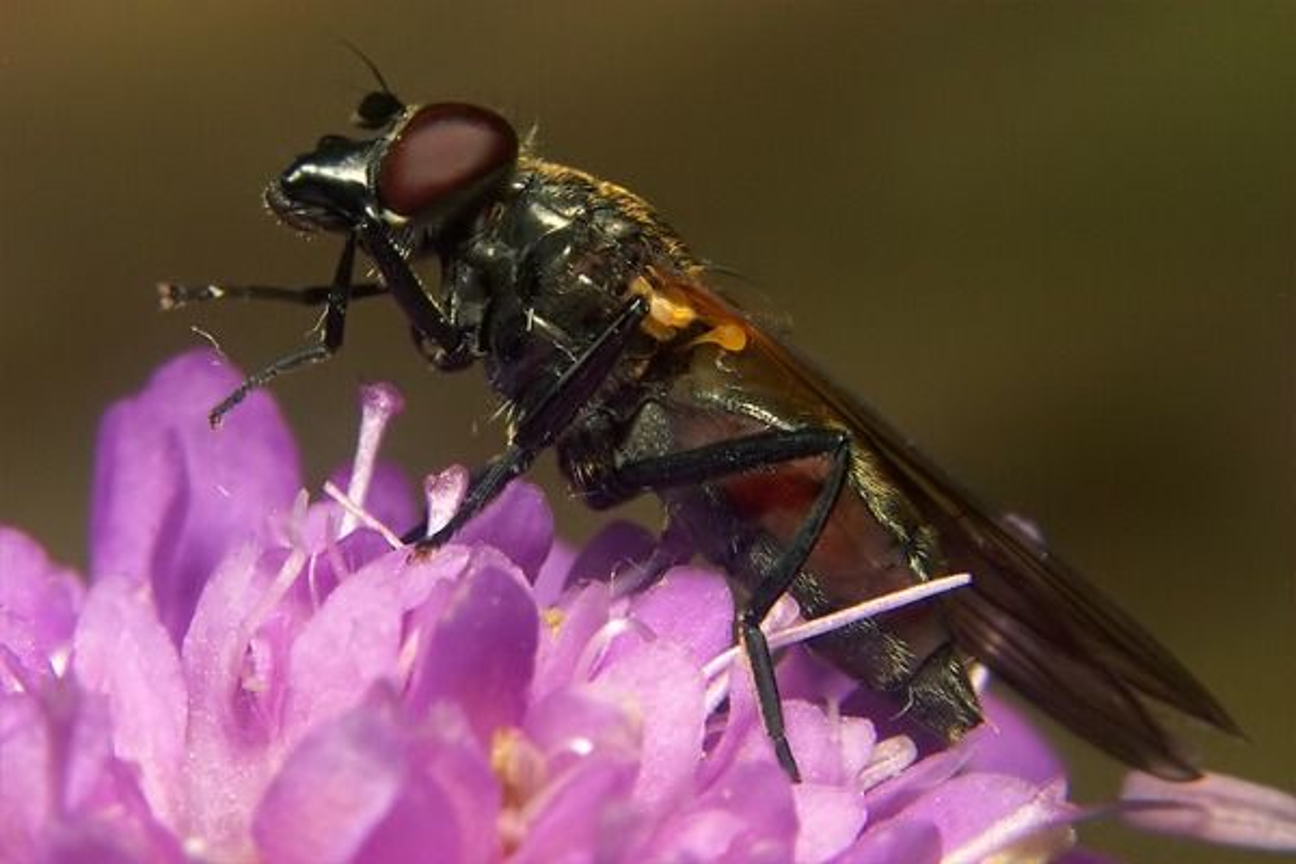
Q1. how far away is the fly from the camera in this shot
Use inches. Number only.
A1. 1.5

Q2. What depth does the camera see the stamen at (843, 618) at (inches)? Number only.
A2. 1.4

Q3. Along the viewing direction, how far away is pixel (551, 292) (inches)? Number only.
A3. 1.5

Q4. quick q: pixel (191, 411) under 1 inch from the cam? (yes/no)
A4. no

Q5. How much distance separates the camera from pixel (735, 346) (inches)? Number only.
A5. 1.5

